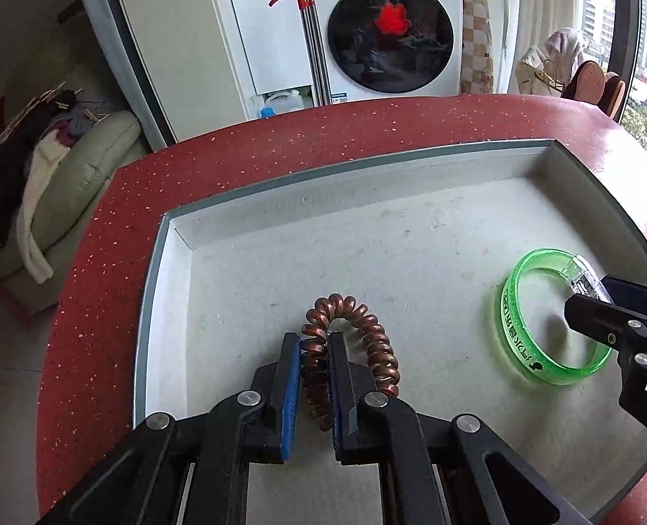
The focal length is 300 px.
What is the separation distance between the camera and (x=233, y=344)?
0.460 ft

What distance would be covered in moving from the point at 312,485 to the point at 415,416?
6.5cm

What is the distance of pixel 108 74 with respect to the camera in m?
0.73

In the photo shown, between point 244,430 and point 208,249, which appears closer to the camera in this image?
point 244,430

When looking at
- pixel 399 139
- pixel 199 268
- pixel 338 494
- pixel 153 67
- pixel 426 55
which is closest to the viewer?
pixel 338 494

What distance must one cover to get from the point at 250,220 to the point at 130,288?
10.3cm

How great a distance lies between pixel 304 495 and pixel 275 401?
6.0 cm

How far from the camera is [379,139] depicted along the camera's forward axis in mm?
241

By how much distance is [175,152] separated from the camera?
0.952 feet

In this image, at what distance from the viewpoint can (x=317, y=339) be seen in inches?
4.45

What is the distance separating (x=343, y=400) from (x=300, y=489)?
0.200 feet

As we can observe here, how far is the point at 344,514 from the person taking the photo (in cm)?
8.7

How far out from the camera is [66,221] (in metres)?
0.56

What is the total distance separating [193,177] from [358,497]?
0.893 ft

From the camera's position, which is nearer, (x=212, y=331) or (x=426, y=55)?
(x=212, y=331)

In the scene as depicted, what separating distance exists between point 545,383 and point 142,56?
102.1 centimetres

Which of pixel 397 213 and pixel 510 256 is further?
pixel 397 213

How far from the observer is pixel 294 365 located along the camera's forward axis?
9.5cm

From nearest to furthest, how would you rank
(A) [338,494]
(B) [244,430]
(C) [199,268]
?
(B) [244,430] < (A) [338,494] < (C) [199,268]

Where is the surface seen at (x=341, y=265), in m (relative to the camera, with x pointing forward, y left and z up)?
(0.161, -0.010, -0.002)

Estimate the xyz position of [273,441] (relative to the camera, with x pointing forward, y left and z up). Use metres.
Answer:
(0.061, 0.012, -0.043)

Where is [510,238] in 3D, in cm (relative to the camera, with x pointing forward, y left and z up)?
(15.8, -11.6, 1.5)

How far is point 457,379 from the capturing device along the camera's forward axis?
115 millimetres
